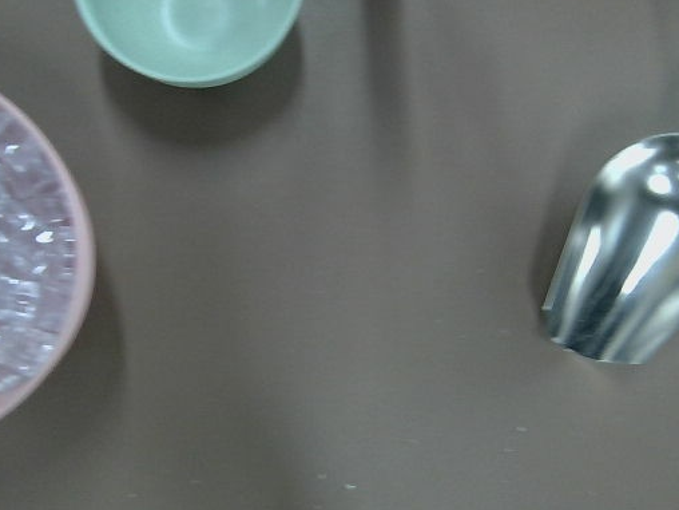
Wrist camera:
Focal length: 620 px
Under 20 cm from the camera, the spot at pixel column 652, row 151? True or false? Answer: False
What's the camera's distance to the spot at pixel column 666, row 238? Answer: 39.4 cm
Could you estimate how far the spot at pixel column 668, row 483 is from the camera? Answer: 40.9 cm
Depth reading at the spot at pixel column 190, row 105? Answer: 40.6 cm
